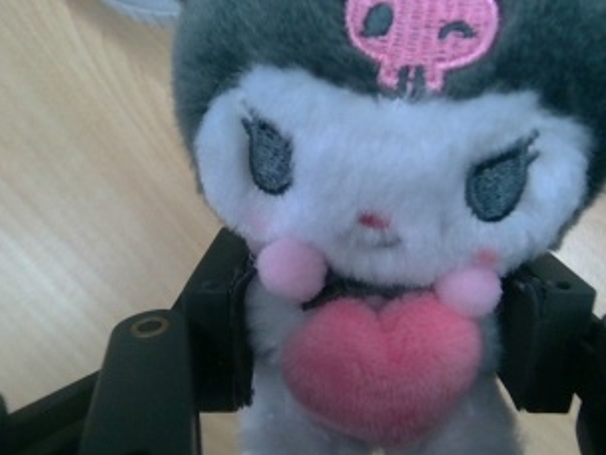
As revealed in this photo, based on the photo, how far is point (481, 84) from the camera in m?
0.06

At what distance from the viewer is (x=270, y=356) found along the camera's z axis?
8.0 cm

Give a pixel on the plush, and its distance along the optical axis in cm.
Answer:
(385, 232), 7.0 cm

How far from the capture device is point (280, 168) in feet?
0.23

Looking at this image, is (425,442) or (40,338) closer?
(425,442)

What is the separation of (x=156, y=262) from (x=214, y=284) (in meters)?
0.18

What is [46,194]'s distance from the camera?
0.26 meters

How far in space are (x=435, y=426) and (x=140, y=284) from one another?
21.3 cm

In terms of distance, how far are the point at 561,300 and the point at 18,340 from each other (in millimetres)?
285

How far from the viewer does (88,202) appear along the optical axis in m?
0.25

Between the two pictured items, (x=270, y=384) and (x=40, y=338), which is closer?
(x=270, y=384)

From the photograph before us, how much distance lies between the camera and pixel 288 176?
7.0cm

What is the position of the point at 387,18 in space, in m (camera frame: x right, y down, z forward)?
(0.012, -0.029, 0.060)

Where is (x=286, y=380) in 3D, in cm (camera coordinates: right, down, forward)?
(-0.3, 2.7, 7.6)

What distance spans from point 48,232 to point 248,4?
0.24 metres

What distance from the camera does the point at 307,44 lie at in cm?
6.3

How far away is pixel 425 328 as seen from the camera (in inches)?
2.77
